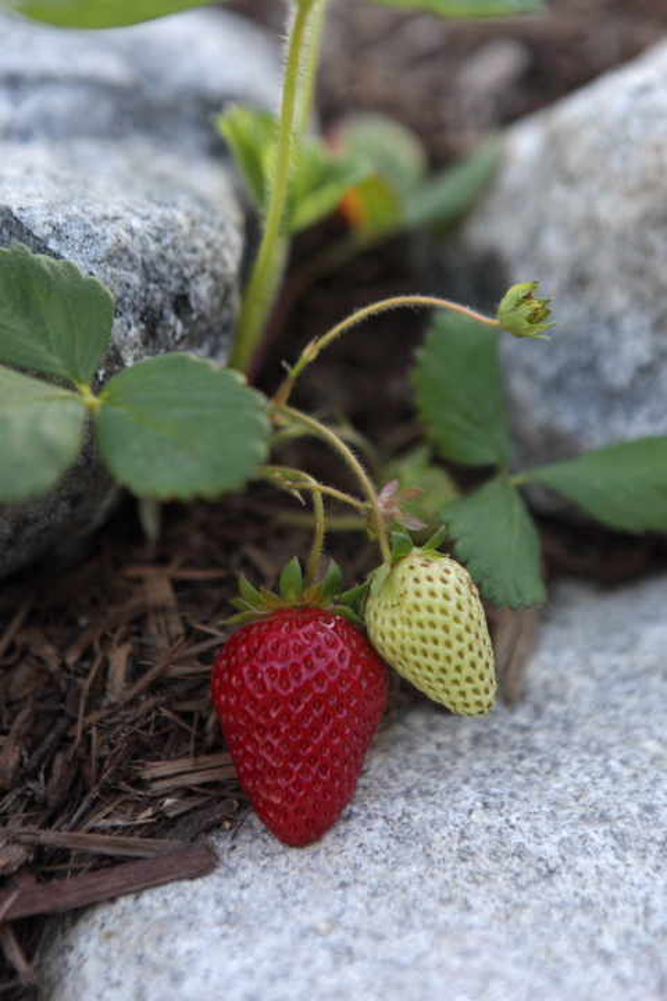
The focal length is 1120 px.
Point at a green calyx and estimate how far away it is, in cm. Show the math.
Position in the image: (292, 595)
Endpoints: (231, 602), (350, 592)
Size in pixels = sqrt((350 - 231)^2 + (602 - 592)^2) = 119 px
True size: about 2.1 cm
Depth = focal length * true size / size in pixels = 1120 * 2.1 / 119 = 19.8 cm
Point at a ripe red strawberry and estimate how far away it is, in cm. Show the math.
Position in the image: (298, 716)
Endpoints: (298, 608), (298, 844)
Size in pixels = 844 - 608 = 236 px
True size: about 3.9 cm
Depth = focal length * true size / size in pixels = 1120 * 3.9 / 236 = 18.5 cm
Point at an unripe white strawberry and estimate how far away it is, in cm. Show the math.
Position in the image: (434, 631)
Endpoints: (396, 560), (480, 715)
Size in pixels = sqrt((480 - 396)^2 + (715 - 560)^2) = 176 px
True size: about 2.9 cm
Depth = focal length * true size / size in pixels = 1120 * 2.9 / 176 = 18.5 cm
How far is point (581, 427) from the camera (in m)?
0.255
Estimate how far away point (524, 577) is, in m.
0.206
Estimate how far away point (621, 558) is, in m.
0.259
